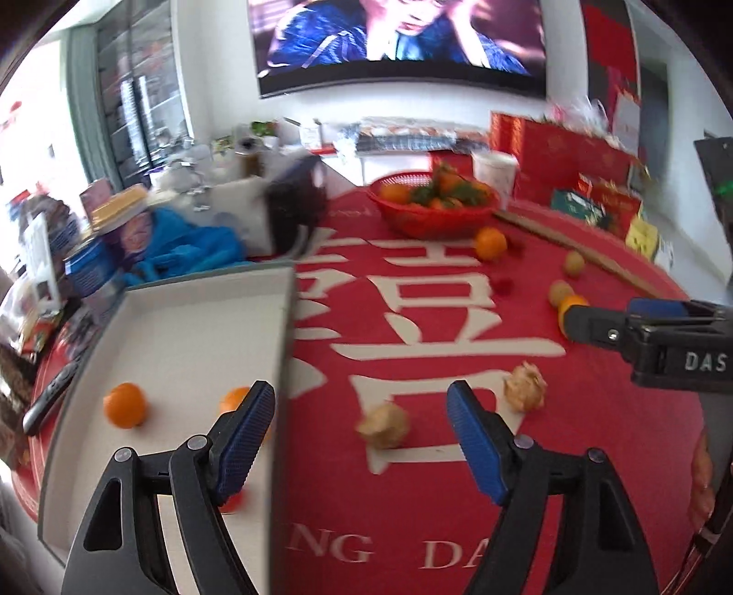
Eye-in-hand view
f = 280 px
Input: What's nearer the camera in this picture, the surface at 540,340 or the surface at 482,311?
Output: The surface at 540,340.
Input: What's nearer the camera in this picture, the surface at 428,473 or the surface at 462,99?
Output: The surface at 428,473.
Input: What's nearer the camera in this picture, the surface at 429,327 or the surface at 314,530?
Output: The surface at 314,530.
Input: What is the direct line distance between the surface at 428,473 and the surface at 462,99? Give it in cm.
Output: 196.7cm.
